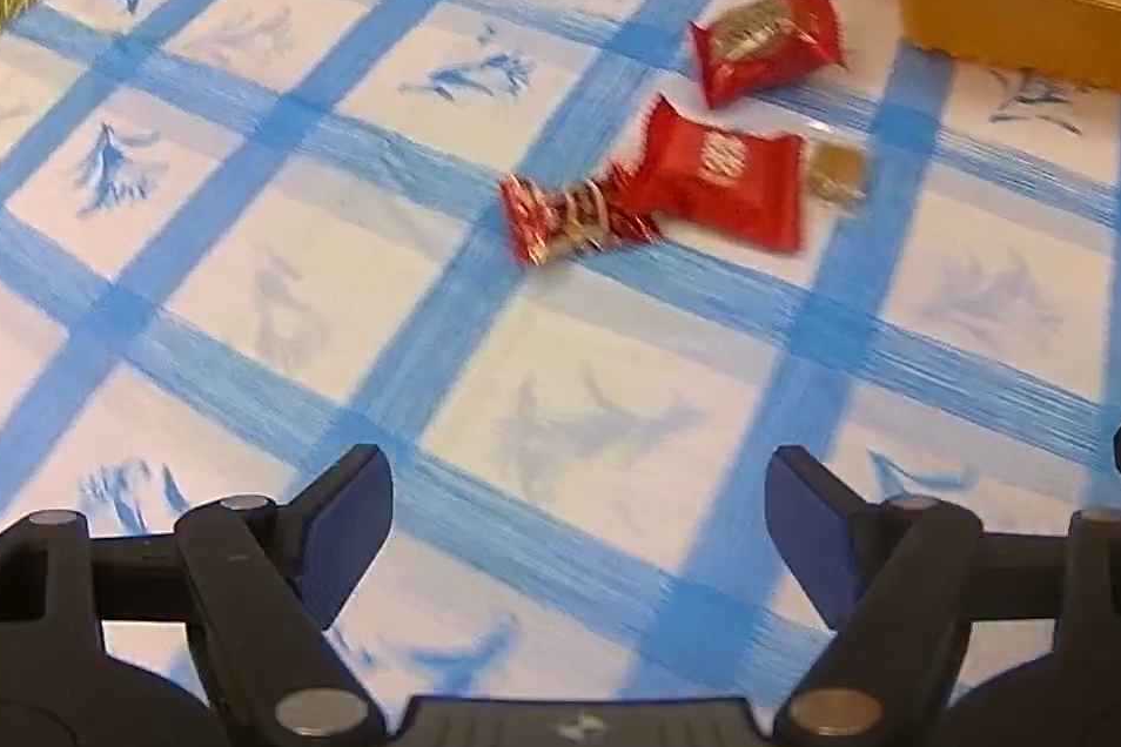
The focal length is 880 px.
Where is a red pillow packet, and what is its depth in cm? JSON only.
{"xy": [723, 180], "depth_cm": 30.9}
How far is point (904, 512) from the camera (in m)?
0.096
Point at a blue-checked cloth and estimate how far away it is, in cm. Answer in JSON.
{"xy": [188, 243], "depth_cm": 32.5}
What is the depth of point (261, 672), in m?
0.064
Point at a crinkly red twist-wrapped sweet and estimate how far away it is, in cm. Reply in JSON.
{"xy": [769, 42], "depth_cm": 34.5}
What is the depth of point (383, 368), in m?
0.291
